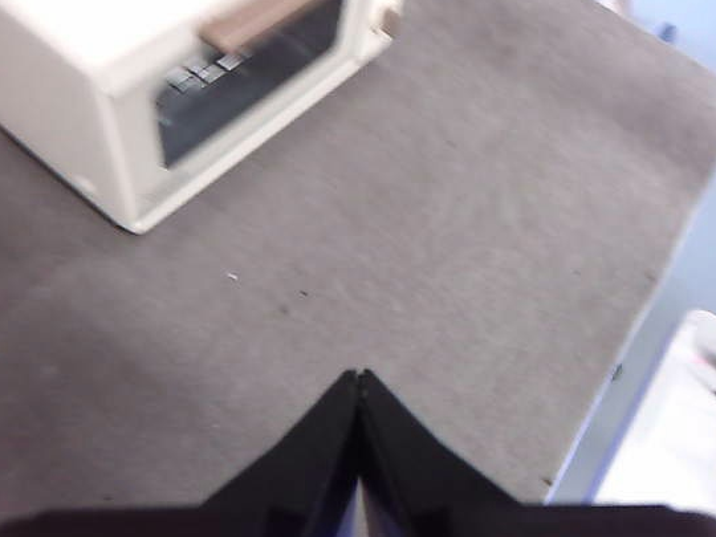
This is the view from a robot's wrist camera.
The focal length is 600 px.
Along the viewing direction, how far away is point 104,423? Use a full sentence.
The depth at point 104,423 is 44.4 cm.
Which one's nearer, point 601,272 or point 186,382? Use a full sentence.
For point 601,272 versus point 186,382, closer to the camera is point 186,382.
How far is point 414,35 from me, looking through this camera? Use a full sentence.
Point 414,35 is at a depth of 71.9 cm.
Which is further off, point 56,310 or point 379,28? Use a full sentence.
From the camera's viewpoint, the farther of point 56,310 and point 379,28 is point 379,28.
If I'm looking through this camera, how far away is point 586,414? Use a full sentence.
Point 586,414 is at a depth of 51.1 cm.
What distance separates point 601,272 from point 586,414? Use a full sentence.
Between point 601,272 and point 586,414, the distance is 15.1 cm.
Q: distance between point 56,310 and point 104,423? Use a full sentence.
distance from point 56,310 to point 104,423 is roughly 10.3 cm
